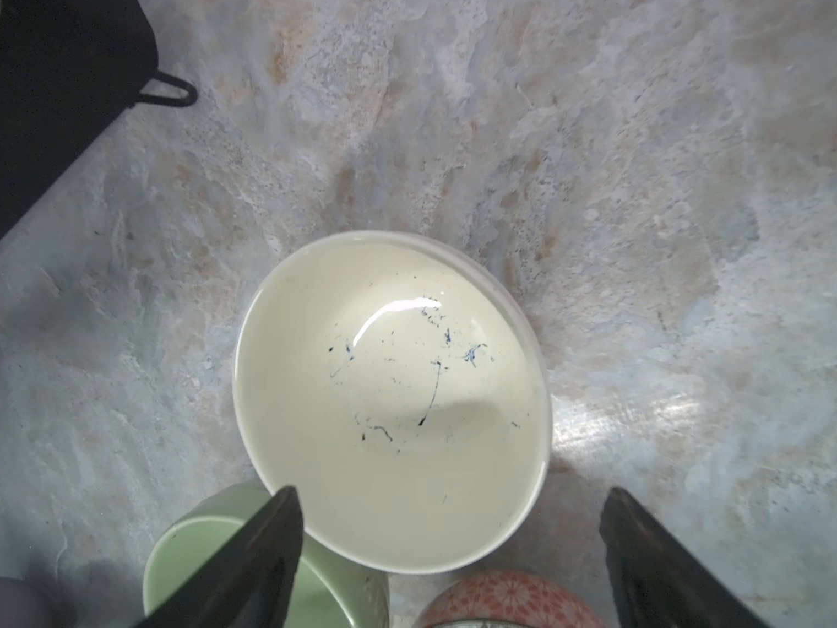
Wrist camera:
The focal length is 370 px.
What is the Euclidean distance from the gripper fingertips to the cream bowl @ (391,402)? Reply in plain English.
=> The separation between the fingertips and the cream bowl @ (391,402) measures 89 millimetres.
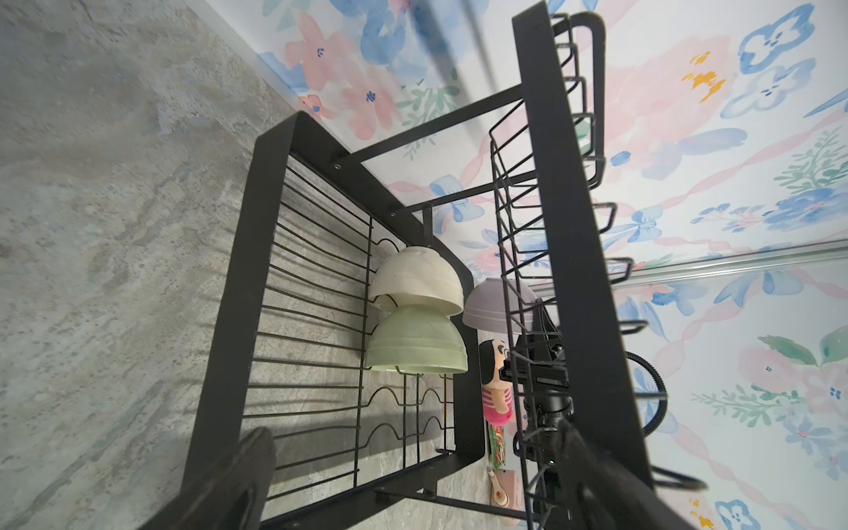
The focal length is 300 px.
What is the Euclidean distance from the gripper fingertips to the cream bowl @ (418,275)? Reply in plain English.
=> The separation between the fingertips and the cream bowl @ (418,275) measures 216 millimetres.
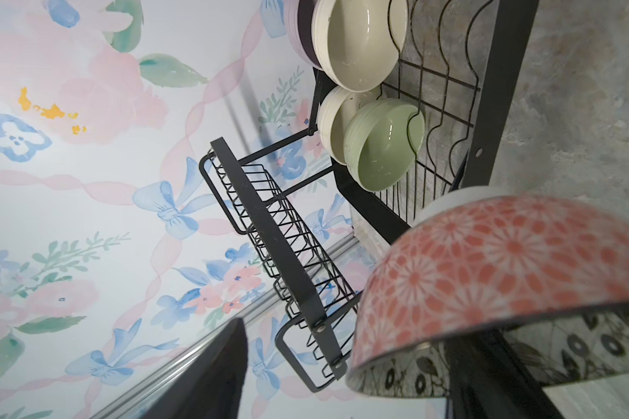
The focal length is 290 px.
What is the Euclidean distance from the gripper fingertips to the bowl @ (536,262)? Reply in plain English.
=> The separation between the fingertips and the bowl @ (536,262) measures 60 millimetres.
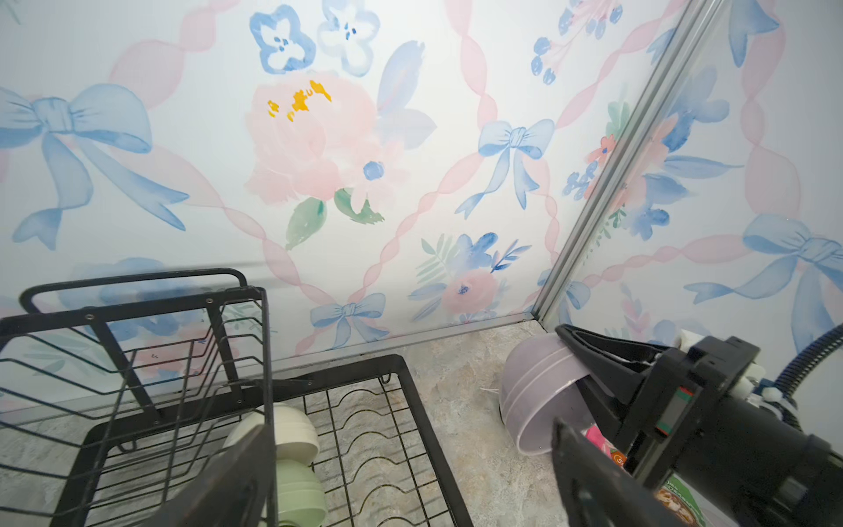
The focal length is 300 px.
What is the Euclidean distance from the gripper fingertips to the base tray @ (407,383)? Reply in plain English.
=> The separation between the fingertips and the base tray @ (407,383) measures 419 millimetres.
